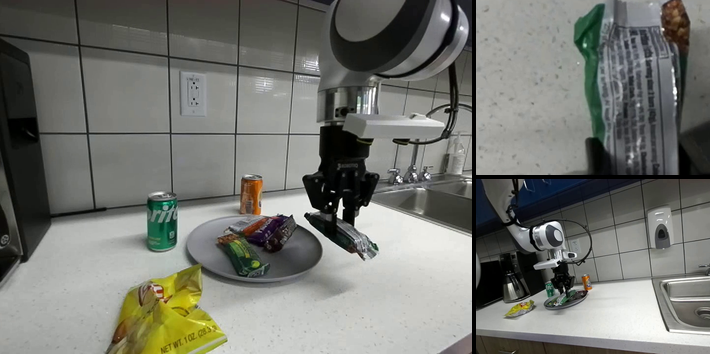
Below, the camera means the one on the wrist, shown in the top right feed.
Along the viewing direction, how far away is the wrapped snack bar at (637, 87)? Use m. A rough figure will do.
0.16
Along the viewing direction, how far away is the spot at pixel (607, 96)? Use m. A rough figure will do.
0.16
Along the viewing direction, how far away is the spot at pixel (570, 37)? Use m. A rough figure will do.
0.23
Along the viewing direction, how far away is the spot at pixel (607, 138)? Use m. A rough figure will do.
0.16
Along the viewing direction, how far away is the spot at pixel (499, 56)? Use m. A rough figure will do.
0.23
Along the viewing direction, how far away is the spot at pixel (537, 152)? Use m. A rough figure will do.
0.24
